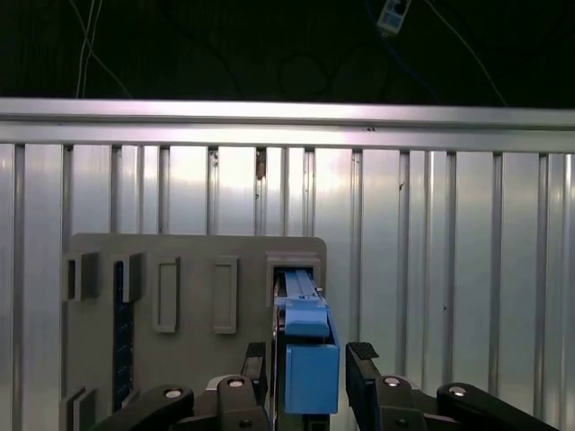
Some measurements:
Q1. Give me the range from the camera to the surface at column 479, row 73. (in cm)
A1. Depth: 112.6 cm.

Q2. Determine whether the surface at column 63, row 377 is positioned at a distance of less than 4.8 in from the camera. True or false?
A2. false

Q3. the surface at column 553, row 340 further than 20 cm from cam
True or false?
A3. true

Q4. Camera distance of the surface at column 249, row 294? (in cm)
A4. Maybe 28.5 cm.

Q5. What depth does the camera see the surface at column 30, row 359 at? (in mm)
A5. 293 mm from the camera.

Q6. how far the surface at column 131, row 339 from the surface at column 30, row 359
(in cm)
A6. Estimated: 9.3 cm.

